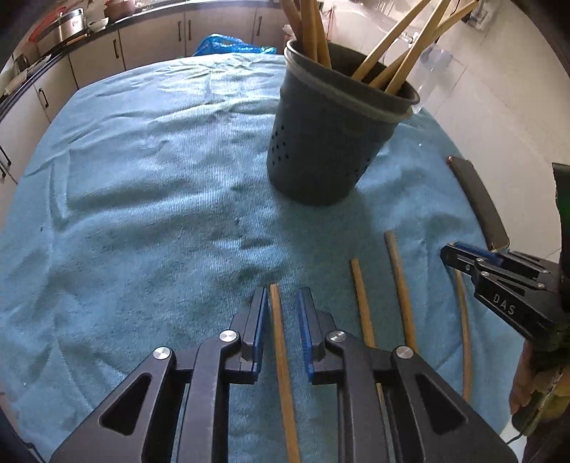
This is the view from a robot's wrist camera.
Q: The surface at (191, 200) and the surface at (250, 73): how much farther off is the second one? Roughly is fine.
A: ~4 inches
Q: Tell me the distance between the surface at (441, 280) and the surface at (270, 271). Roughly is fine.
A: ~6 inches
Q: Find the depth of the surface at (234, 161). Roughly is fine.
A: ~7 inches
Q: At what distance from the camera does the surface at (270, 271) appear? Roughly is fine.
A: ~5 inches
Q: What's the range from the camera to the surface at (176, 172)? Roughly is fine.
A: ~6 inches
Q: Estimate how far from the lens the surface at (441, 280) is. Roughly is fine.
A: ~6 inches
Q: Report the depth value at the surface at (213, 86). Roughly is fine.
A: ~9 inches
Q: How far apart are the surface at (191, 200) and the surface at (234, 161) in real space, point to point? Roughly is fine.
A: ~2 inches
